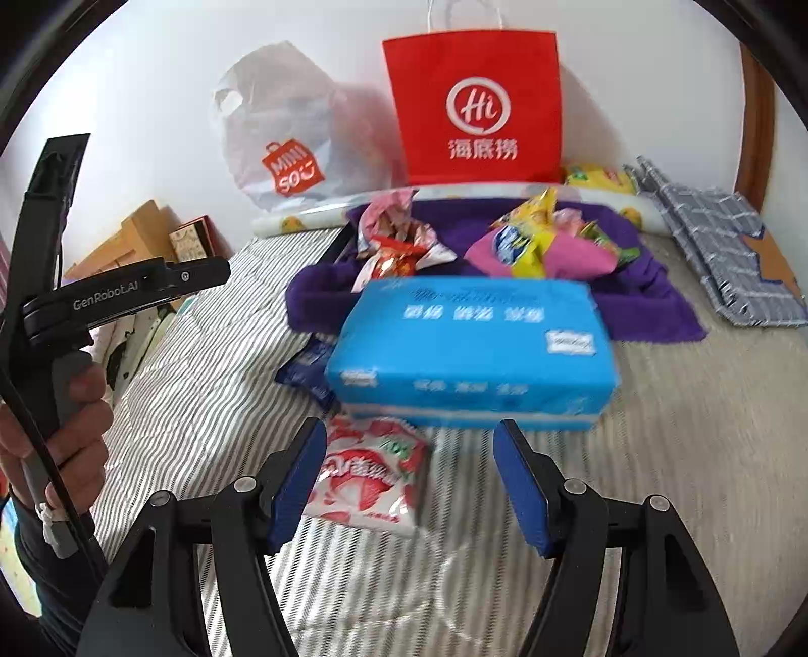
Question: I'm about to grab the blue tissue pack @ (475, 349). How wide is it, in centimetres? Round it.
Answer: ~9 centimetres

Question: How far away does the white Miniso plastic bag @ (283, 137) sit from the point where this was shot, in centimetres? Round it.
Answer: ~35 centimetres

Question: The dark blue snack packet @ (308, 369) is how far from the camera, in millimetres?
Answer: ~222 millimetres

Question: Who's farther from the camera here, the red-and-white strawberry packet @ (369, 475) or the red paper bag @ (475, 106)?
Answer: the red paper bag

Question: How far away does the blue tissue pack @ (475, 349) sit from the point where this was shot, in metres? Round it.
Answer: ~0.16 metres

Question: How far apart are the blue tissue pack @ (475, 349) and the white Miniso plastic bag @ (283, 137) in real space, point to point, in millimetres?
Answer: ~415 millimetres

